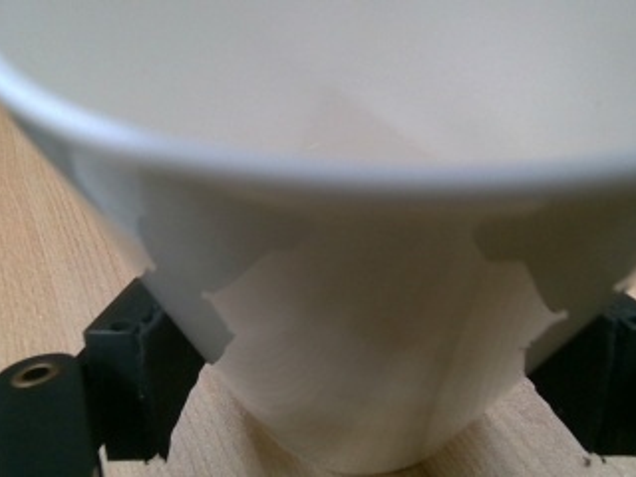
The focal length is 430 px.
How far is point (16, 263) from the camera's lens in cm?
14.7

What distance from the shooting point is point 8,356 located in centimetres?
12.6

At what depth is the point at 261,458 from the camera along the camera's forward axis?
10.7 cm

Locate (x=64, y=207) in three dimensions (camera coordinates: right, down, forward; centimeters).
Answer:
(-9.5, -1.2, 16.1)

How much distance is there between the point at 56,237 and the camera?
15.3 centimetres

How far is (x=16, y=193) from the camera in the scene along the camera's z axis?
0.167m

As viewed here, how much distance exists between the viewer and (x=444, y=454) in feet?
0.347

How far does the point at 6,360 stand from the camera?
0.126 metres

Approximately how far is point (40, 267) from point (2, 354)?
0.031m

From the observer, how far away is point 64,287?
140 millimetres

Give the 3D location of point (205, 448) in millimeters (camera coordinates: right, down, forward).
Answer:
(-28, 53, 109)

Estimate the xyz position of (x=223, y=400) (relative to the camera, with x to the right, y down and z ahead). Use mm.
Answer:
(-25, 43, 115)

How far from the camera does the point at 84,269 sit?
14.4 centimetres
